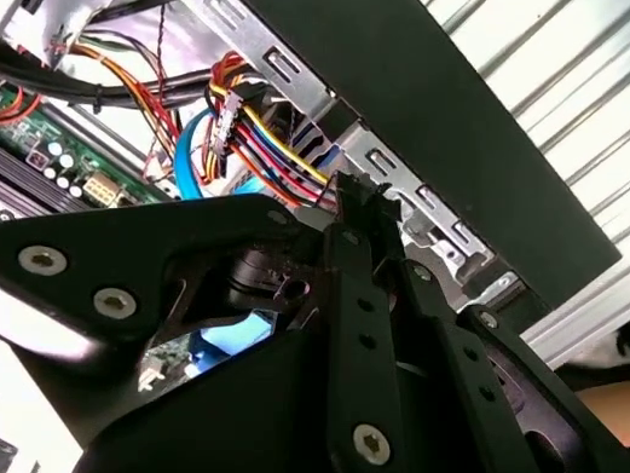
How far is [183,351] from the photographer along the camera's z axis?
0.40m

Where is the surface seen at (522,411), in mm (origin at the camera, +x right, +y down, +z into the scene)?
(47, 39, 105)

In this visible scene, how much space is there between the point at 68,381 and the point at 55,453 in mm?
10

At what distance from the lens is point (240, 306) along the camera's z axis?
108 millimetres

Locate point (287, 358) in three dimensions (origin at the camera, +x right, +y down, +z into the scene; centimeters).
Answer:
(-0.5, 2.1, 8.1)

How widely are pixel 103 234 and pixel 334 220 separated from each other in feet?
0.23

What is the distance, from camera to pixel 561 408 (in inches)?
3.84

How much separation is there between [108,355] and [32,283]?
0.01 metres

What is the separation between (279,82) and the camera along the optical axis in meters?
0.15

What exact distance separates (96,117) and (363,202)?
9.24 inches

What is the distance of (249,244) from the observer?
0.10 metres

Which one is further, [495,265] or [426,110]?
[495,265]

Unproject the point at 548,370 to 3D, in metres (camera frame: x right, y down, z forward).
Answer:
(0.054, 0.031, 0.108)

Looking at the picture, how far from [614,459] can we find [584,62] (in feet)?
1.02

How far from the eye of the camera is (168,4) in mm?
285

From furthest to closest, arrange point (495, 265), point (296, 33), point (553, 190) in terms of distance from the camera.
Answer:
point (495, 265)
point (553, 190)
point (296, 33)

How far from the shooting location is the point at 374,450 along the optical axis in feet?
0.21

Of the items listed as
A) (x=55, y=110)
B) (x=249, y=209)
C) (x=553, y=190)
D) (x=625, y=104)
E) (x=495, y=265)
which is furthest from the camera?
(x=625, y=104)

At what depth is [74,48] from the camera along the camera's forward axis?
9.64 inches

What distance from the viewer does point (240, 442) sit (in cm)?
6.4

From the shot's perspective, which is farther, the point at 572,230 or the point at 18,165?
the point at 18,165

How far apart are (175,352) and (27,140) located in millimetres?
197

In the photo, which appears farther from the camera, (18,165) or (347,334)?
(18,165)
